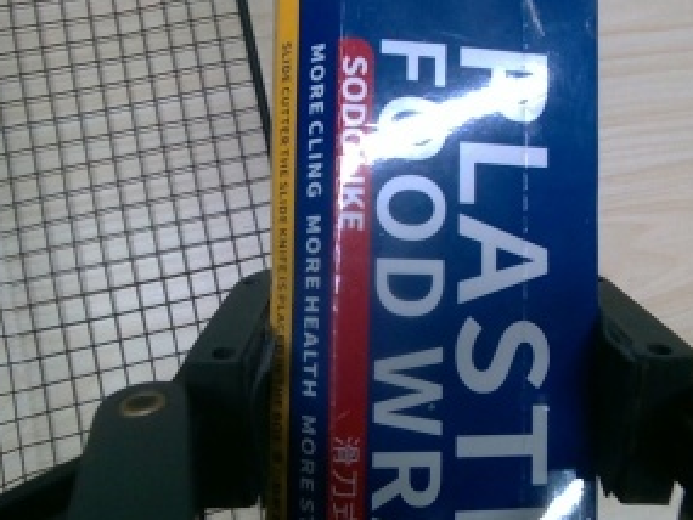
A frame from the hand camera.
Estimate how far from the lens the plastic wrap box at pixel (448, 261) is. roughly 7.7 centimetres
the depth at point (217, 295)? roughly 26.6 centimetres
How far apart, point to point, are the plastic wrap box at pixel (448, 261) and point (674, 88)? roughly 28.6 centimetres
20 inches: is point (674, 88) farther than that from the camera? no
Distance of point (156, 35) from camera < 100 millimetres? no
